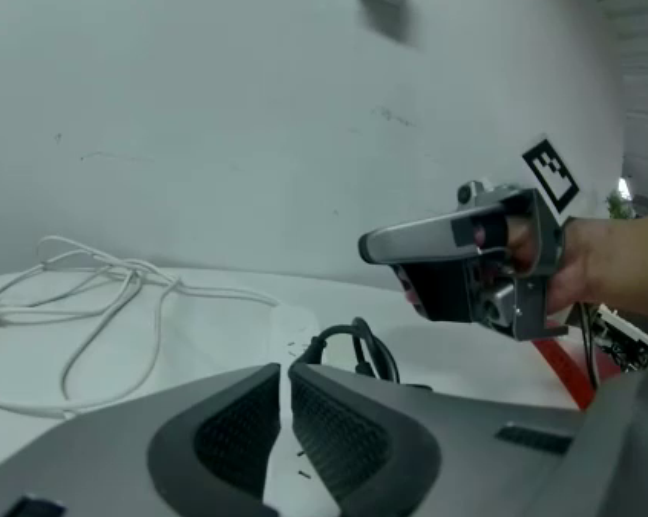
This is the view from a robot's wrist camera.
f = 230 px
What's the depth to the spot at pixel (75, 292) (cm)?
about 19.6 cm
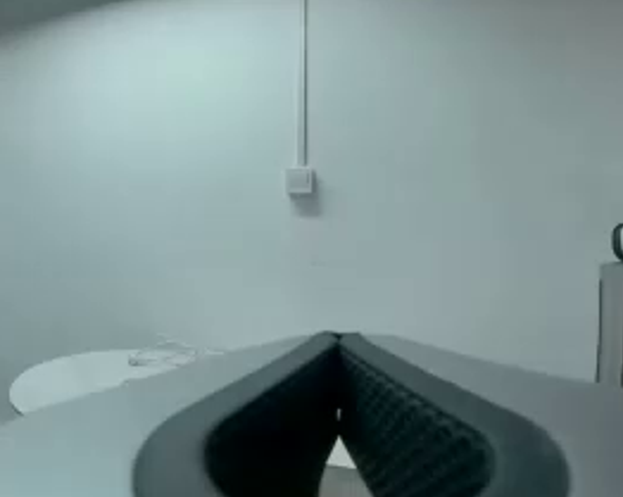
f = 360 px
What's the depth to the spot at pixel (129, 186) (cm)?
about 130.0 cm
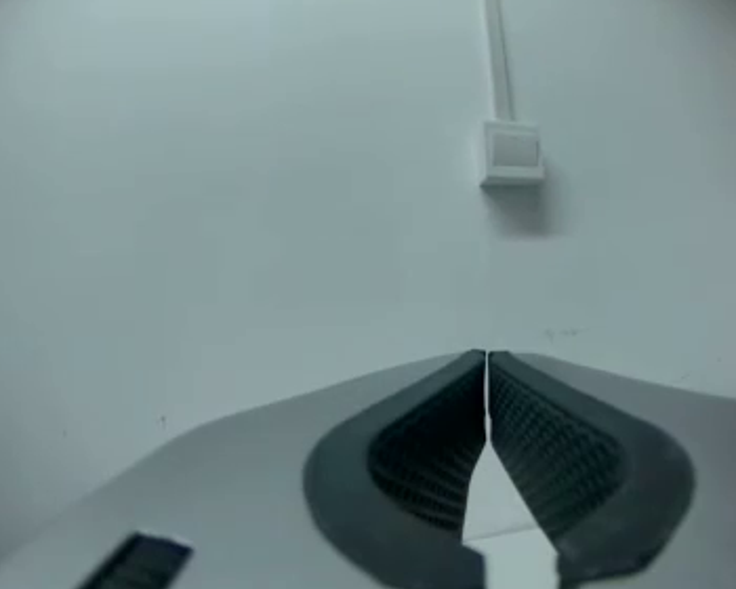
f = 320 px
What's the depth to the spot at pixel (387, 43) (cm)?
about 39.7 cm
